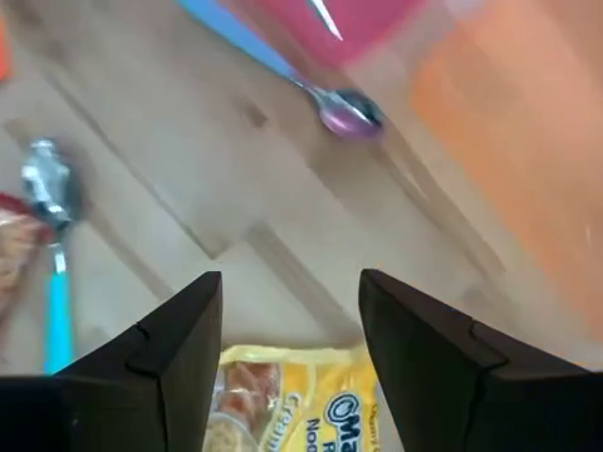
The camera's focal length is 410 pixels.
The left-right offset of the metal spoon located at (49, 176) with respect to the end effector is 138 millimeters left.
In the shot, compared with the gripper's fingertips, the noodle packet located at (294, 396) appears lower.
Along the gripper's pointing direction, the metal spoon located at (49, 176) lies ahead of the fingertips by 145 millimeters.
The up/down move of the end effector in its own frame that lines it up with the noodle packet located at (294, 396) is 127 millimeters down.
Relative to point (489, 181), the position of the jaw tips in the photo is lower.
